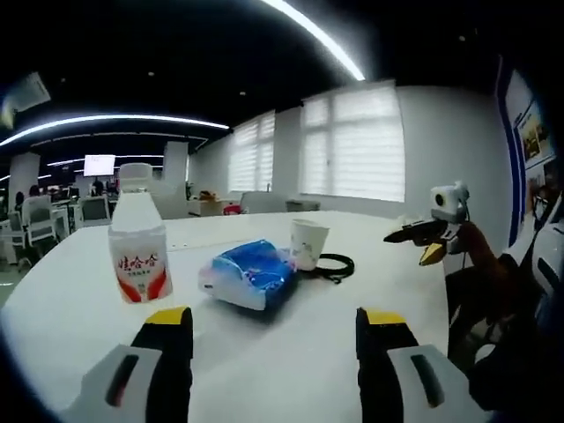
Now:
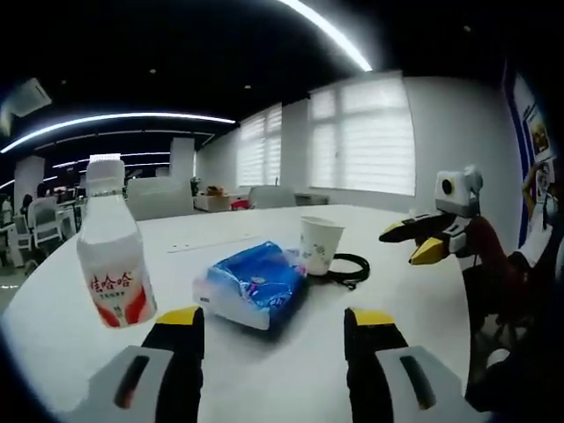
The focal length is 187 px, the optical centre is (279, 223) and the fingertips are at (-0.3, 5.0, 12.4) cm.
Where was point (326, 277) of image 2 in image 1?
[314, 272]
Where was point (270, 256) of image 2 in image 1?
[265, 252]
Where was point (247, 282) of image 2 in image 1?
[245, 271]
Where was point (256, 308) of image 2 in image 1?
[254, 291]
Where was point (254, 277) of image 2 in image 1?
[251, 267]
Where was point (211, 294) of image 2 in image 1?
[214, 281]
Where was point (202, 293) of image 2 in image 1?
[206, 281]
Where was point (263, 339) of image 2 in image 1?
[258, 320]
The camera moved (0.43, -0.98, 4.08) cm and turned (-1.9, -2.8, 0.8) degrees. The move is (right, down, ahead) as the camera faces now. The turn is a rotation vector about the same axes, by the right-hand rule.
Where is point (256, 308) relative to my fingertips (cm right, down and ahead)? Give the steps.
Match in image 1: (254, 291)
Lens distortion: too large to triangulate
Depth ≈ 15.9 cm
Right of the camera ≈ -2.2 cm
Down from the camera ≈ 7.9 cm
From the fingertips = (right, down, depth) - fingertips = (-2.2, 7.9, 15.9) - (-0.3, 5.0, 12.4) = (-1.9, 2.9, 3.5) cm
Is that point where the fingertips would close? no
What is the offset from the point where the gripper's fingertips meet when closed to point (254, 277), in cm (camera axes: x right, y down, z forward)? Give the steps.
Match in image 1: (251, 267)
Lens distortion: small
Corrected for the turn = (251, 267) rotated by (1.9, 2.8, -0.8) degrees = (261, 261)
Shift in y = 261 - 277 = -16 px
Pixels from centre = 261 - 223 = 38 px
Depth = (focal length * move down - pixels from centre * move ahead) / shift = (187 * (-0.98) - 38 * 4.08) / (-16) = (-183.26 - 155.04) / (-16) = -338.3 / (-16) = 21.1 cm
Right of the camera ≈ -2.9 cm
Down from the camera ≈ 6.3 cm
From the fingertips = (right, down, depth) - fingertips = (-2.9, 6.3, 21.1) - (-0.3, 5.0, 12.4) = (-2.6, 1.3, 8.7) cm
Is that point where the fingertips would close? no
